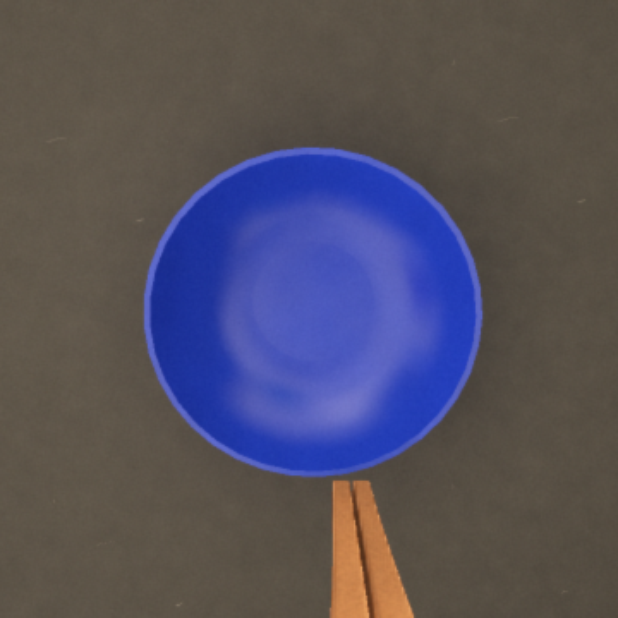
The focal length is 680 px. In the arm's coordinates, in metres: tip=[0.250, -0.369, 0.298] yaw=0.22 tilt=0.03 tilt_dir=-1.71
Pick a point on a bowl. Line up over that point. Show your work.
Bowl: at (313, 311)
Spot straight below the gripper: (332, 299)
Error right in the image ≈ -0.011 m
Error up in the image ≈ -0.007 m
Image right, in the arm's axes = (cos(yaw), sin(yaw)) = (cos(0.22), sin(0.22)) = (0.976, 0.218)
Image up, in the arm's axes = (-sin(yaw), cos(yaw)) = (-0.218, 0.976)
Move = error right × image right + error up × image up = -0.011 × (0.976, 0.218) + (-0.007) × (-0.218, 0.976) = (-0.009, -0.009) m
Goal = tip + move = (0.250, -0.369) + (-0.009, -0.009) = (0.241, -0.378) m
Length of the move = √((-0.009)² + (-0.009)²) = 0.013 m
Already lined up (within 0.02 m)? 0.013 < 0.02, so yes
